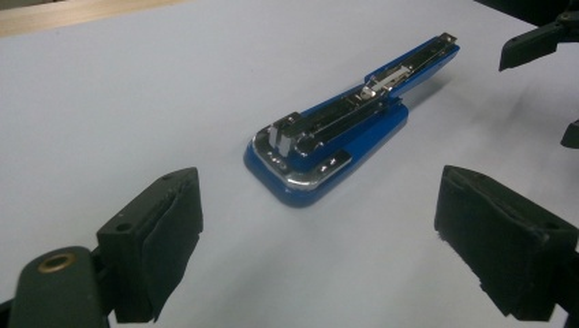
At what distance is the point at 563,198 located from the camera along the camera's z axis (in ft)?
0.700

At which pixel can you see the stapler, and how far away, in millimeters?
[342,134], 195 millimeters

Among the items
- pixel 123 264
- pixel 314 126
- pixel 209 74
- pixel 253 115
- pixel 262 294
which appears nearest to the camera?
pixel 123 264

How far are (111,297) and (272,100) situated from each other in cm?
19.4

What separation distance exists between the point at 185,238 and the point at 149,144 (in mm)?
132

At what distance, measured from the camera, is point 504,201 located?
0.070 meters

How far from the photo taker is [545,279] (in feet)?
0.203

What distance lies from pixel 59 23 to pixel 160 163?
0.817 ft

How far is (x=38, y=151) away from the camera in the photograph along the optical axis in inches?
7.13

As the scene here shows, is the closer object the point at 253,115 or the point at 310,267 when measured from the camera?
the point at 310,267

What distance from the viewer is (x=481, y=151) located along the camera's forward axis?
234mm

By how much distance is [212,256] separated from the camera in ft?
0.508

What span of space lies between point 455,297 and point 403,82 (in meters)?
0.148

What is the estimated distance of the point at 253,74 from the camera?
258 mm

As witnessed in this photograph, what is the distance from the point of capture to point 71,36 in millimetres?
260

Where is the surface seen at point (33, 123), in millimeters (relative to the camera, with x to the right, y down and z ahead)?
(-169, -27, 194)

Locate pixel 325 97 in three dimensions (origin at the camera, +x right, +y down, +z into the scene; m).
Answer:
(0.030, -0.056, 0.250)

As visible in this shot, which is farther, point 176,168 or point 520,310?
point 176,168
